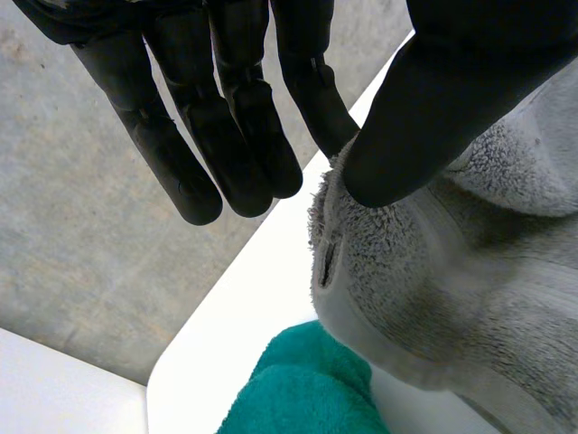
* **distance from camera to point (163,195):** 543 mm
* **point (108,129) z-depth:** 492 mm
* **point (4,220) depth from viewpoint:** 466 mm
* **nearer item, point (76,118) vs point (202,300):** point (76,118)
